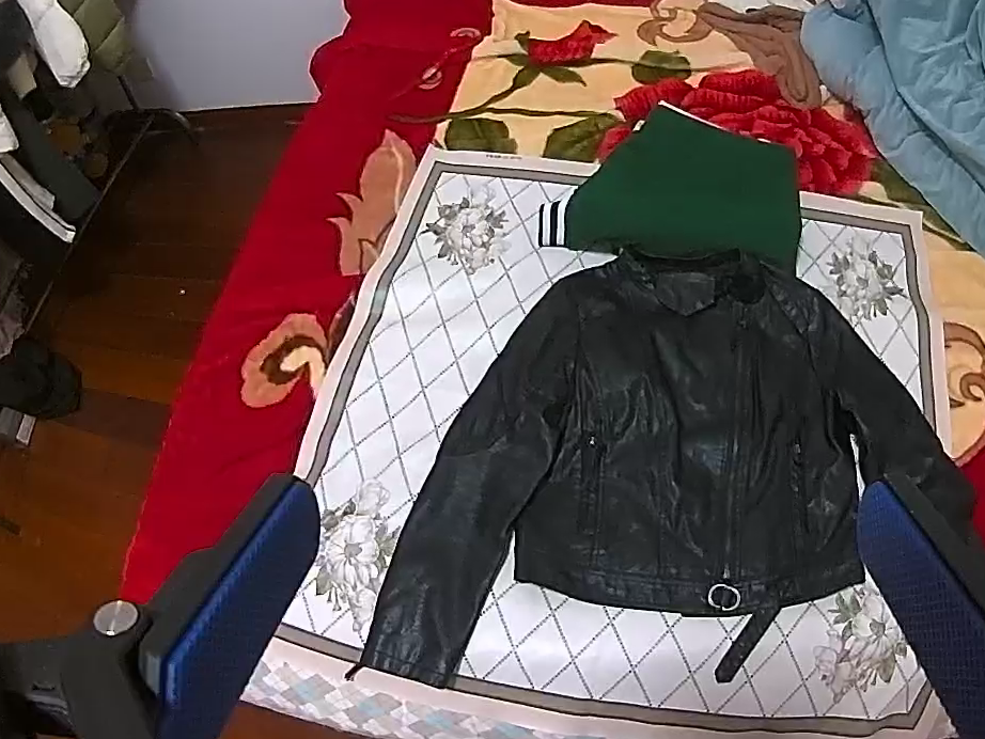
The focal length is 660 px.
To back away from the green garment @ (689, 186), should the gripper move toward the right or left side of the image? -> Left.
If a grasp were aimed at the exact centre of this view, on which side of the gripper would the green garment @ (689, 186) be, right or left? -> Right.
